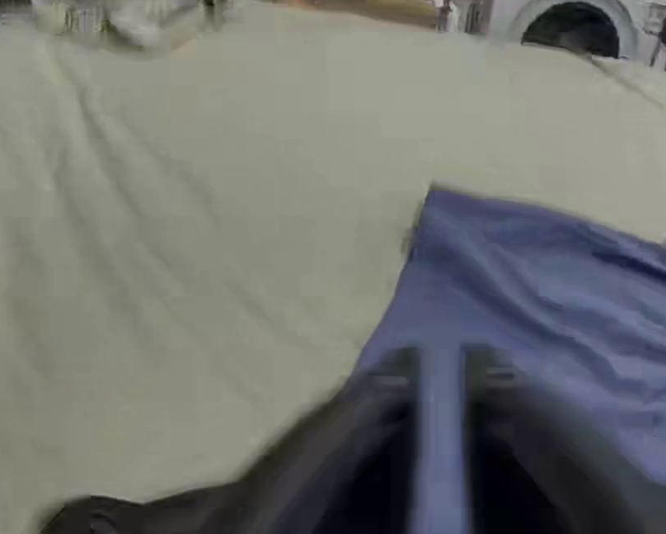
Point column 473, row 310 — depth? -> About 31.3 centimeters
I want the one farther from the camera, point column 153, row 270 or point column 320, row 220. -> Point column 320, row 220
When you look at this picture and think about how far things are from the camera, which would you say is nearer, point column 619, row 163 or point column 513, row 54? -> Point column 619, row 163
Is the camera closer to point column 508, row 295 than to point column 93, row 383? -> No
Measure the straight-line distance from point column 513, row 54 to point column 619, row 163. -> About 44.3 centimeters
